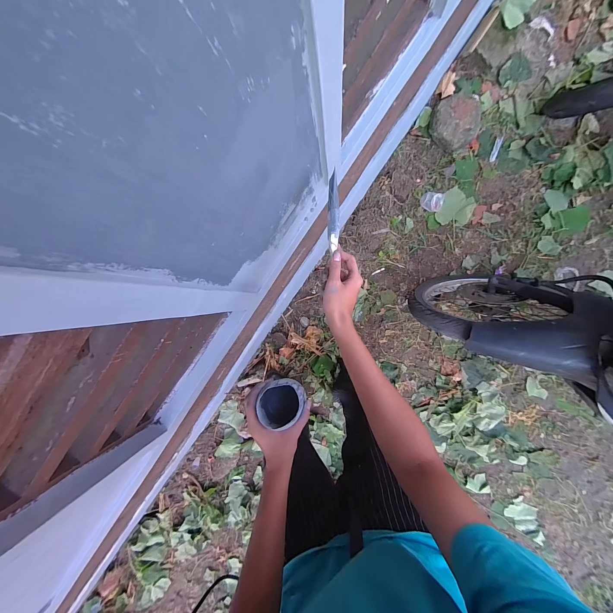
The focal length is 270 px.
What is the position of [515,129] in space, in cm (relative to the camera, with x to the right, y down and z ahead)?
(90.7, -76.7, 115.2)

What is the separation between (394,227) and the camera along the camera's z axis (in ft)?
3.988

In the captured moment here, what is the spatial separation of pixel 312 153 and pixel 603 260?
145.1cm

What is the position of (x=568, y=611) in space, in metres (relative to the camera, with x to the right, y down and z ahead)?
(0.179, 0.209, 0.182)

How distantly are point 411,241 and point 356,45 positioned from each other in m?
0.917

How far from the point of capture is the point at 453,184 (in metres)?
1.198

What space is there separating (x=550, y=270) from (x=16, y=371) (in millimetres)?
1643

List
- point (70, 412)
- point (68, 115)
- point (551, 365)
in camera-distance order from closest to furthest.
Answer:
1. point (68, 115)
2. point (70, 412)
3. point (551, 365)

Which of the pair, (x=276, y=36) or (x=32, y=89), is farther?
(x=276, y=36)

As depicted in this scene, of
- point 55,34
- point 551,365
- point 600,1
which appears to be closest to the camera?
point 55,34

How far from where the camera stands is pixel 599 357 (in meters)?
0.575

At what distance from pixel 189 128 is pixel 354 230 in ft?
3.431

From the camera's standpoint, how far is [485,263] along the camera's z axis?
47.66 inches

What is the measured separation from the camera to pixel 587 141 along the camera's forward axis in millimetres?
1150

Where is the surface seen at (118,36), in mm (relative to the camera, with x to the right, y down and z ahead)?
(-103, -147, 145)

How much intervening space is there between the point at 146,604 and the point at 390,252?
7.633 ft

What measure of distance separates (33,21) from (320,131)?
36.5 cm

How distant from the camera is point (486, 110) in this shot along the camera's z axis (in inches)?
45.20

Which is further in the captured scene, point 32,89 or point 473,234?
point 473,234

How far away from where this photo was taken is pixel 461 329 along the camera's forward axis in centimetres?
80.0

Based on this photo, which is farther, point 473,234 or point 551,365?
point 473,234

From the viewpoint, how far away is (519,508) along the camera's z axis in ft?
3.954

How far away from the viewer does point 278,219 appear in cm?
49.5
